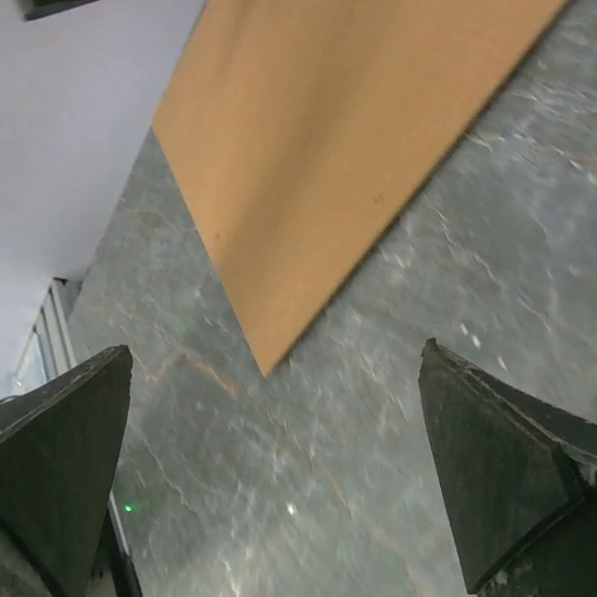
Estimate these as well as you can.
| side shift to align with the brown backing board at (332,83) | Right 3.1 centimetres |
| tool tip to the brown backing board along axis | 20.6 centimetres |
